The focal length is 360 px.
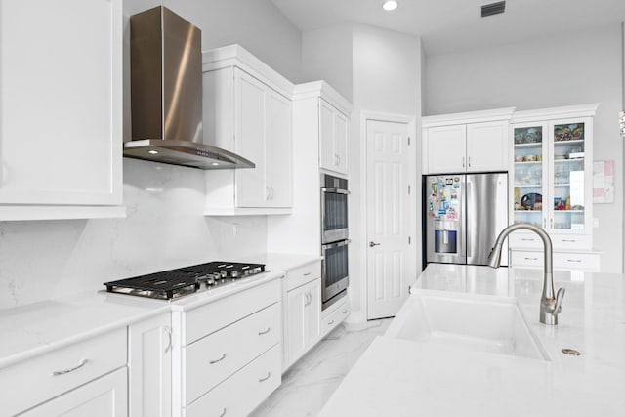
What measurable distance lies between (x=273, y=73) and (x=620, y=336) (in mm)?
2641

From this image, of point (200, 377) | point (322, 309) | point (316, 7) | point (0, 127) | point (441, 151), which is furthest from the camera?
point (441, 151)

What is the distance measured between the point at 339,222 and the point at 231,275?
1729 millimetres

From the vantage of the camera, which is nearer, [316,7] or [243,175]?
[243,175]

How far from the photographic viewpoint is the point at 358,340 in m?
3.58

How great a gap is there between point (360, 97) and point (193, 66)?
7.94ft

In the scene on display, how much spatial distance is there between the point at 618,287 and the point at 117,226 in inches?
104

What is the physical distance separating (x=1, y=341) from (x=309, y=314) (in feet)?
6.90

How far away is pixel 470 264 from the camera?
13.8ft

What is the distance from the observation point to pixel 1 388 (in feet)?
3.38

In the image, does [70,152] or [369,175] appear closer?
[70,152]

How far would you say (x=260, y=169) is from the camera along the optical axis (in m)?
2.79

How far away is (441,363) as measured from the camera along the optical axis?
896mm

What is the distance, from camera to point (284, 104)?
3176 mm

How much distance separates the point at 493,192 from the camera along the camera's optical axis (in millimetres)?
4219

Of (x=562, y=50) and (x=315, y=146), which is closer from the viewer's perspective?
(x=315, y=146)

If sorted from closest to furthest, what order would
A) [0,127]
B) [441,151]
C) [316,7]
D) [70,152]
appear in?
[0,127]
[70,152]
[316,7]
[441,151]

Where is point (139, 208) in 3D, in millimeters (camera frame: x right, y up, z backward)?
(-1003, 0, -2100)

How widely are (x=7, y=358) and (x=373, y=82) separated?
4.04 metres

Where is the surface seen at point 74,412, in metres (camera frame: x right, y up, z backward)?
(-0.79, -0.68, -1.21)

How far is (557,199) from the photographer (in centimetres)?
424

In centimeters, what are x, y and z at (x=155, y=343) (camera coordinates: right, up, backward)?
(-67, -58, -156)

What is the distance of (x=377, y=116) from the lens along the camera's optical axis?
4180 mm
